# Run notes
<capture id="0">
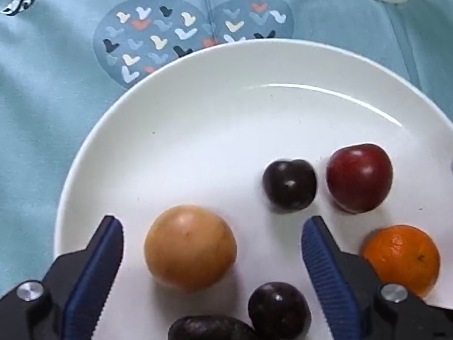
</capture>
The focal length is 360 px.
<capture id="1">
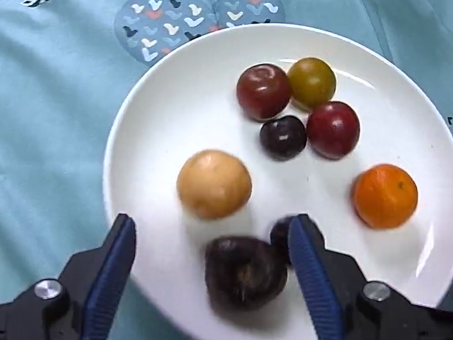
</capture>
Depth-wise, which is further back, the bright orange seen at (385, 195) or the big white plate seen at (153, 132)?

the big white plate

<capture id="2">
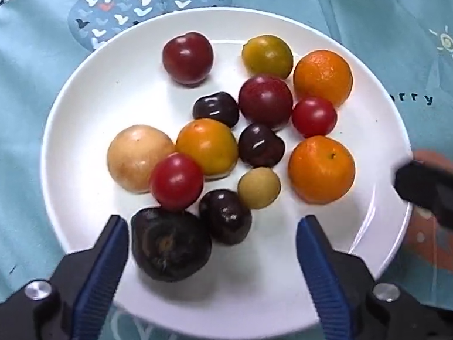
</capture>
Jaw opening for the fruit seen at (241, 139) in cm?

3.1 centimetres

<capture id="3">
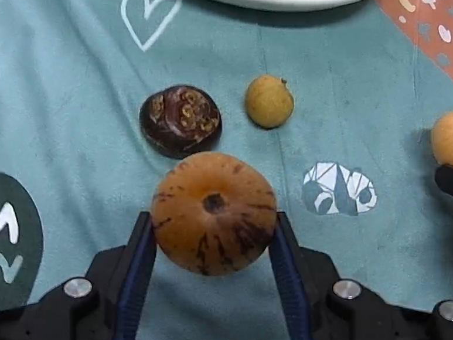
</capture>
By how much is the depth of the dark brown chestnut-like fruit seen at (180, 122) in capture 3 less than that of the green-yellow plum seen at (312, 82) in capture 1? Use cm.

7.2 centimetres

